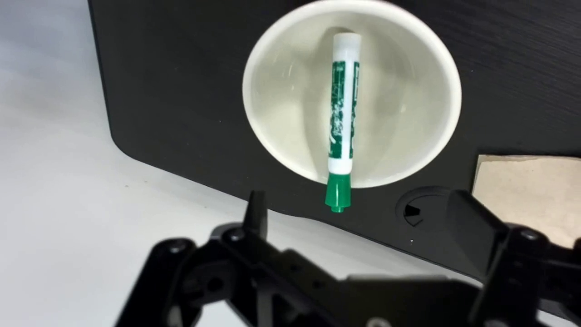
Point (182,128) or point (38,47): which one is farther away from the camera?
point (38,47)
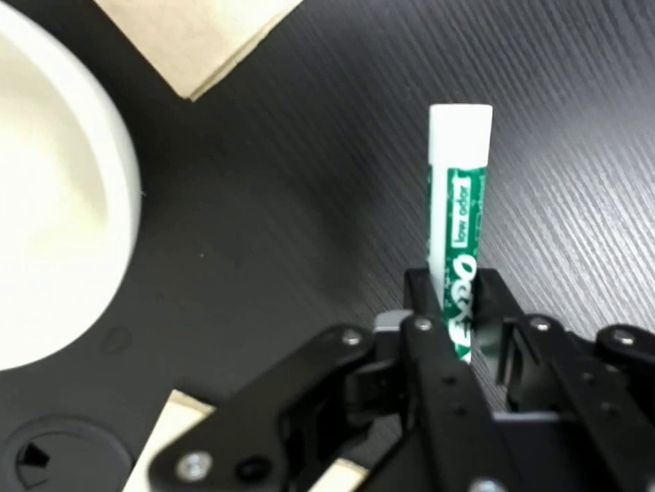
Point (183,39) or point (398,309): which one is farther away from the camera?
point (398,309)
